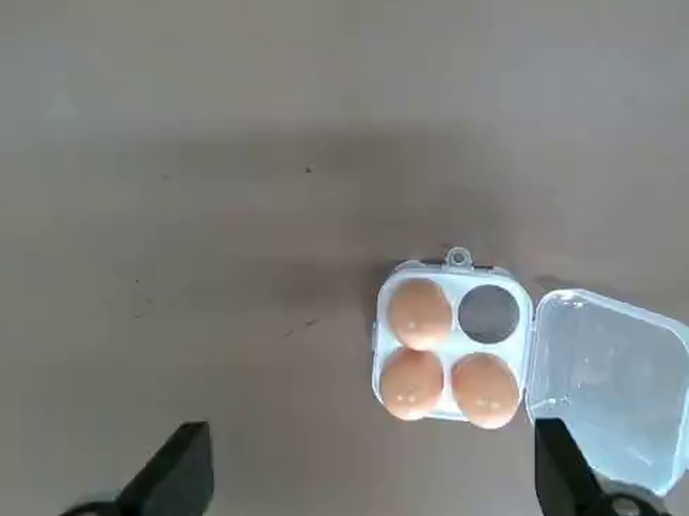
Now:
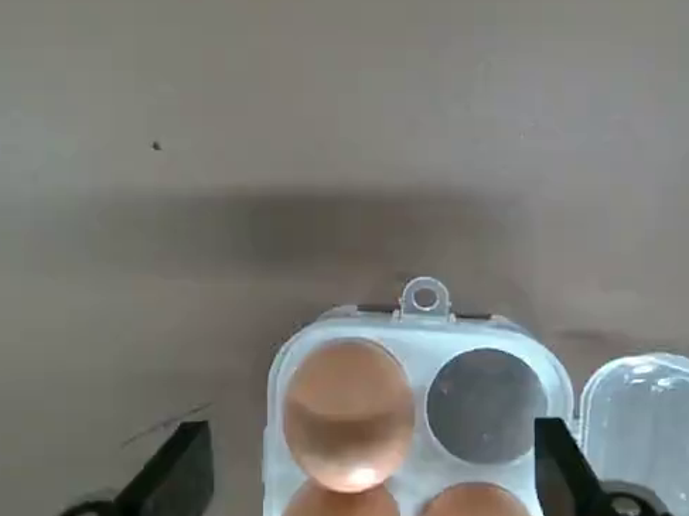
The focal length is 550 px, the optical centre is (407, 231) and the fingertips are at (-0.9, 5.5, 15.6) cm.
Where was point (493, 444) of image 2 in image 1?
[492, 333]
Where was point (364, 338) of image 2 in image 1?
[426, 278]
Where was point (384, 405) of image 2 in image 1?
[436, 312]
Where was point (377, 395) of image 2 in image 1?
[433, 307]
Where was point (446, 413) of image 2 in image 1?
[467, 317]
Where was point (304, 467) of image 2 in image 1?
[398, 338]
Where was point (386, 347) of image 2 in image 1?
[438, 283]
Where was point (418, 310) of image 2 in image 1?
[455, 264]
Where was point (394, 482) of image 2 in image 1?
[440, 349]
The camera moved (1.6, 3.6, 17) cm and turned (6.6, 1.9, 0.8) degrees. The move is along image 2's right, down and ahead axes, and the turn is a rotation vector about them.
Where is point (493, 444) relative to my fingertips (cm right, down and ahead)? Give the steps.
Match in image 1: (492, 333)
Lens distortion: small
Without the rotation = (492, 333) rotated by (-6.6, -1.9, -0.8) degrees = (477, 399)
Parallax in y = 399 - 444 = -45 px
Pixels from centre = 399 - 231 = 168 px
Depth = (focal length * move down - pixels from centre * move ahead) / parallax = (550 * 3.6 - 168 * 17) / (-45) = (1980 - 2856) / (-45) = -876 / (-45) = 19.5 cm
Right of the camera = (x - centre x) * depth / focal length = (493 - 407) * 19.5 / 550 = 3.0 cm
Down from the camera = (y - centre y) * depth / focal length = (444 - 231) * 19.5 / 550 = 7.6 cm
Offset = (right, down, depth) - fingertips = (3.0, 7.6, 19.5) - (-0.9, 5.5, 15.6) = (3.9, 2.1, 3.9) cm
If I closed now, would that point be between the fingertips? no
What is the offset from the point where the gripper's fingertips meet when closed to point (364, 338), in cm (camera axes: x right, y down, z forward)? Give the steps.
Match in image 1: (426, 278)
Lens distortion: small
Without the rotation = (426, 278) rotated by (-6.6, -1.9, -0.8) degrees = (409, 343)
Parallax in x = 409 - 364 = 45 px
Pixels from centre = 409 - 407 = 2 px
Depth = (focal length * move right - pixels from centre * move ahead) / parallax = (550 * 1.6 - 2 * 17) / 45 = (880 - 34) / 45 = 846 / 45 = 18.8 cm
Right of the camera = (x - centre x) * depth / focal length = (364 - 407) * 18.8 / 550 = -1.5 cm
Down from the camera = (y - centre y) * depth / focal length = (338 - 231) * 18.8 / 550 = 3.7 cm
Offset = (right, down, depth) - fingertips = (-1.5, 3.7, 18.8) - (-0.9, 5.5, 15.6) = (-0.6, -1.8, 3.2) cm
If I closed now, would that point be between the fingertips? no
